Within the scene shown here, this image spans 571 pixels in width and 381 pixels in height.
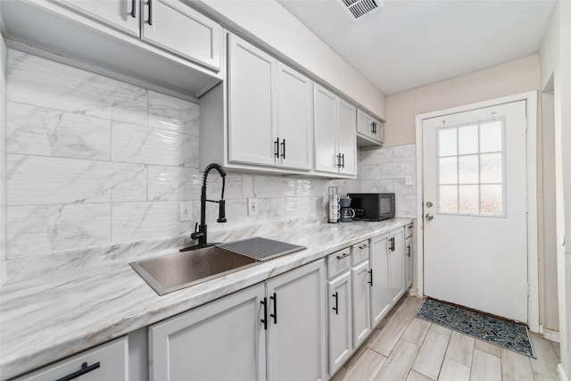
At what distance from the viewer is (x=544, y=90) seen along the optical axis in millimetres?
1959

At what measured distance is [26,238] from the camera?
924 mm

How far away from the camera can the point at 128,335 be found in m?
0.64

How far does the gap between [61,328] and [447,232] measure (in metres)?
3.03

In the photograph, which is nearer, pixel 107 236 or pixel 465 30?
pixel 107 236

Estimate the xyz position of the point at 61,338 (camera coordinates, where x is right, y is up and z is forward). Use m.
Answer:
(-0.52, -0.35, 0.53)

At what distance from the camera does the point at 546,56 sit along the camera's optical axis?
183 cm

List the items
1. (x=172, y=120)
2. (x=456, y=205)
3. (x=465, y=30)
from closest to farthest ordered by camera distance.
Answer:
1. (x=172, y=120)
2. (x=465, y=30)
3. (x=456, y=205)

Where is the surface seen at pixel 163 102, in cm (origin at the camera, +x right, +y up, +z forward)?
(-71, 51, 132)

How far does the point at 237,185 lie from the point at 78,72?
1000mm

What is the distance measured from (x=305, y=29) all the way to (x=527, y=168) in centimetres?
231

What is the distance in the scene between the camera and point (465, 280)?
7.83 ft

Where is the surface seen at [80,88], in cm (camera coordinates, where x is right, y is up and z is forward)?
(-95, 47, 106)

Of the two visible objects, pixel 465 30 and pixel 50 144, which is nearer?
pixel 50 144

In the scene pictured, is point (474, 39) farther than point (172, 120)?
Yes

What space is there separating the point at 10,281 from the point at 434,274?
10.8 ft

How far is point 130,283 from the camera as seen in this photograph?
2.79 ft

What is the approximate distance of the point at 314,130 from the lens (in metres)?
1.84

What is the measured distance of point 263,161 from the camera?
56.4 inches

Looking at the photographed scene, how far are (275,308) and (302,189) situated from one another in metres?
1.32

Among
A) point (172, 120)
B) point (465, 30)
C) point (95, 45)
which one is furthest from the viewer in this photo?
point (465, 30)

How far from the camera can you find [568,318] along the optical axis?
3.92 feet

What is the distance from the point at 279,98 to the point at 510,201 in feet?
7.75
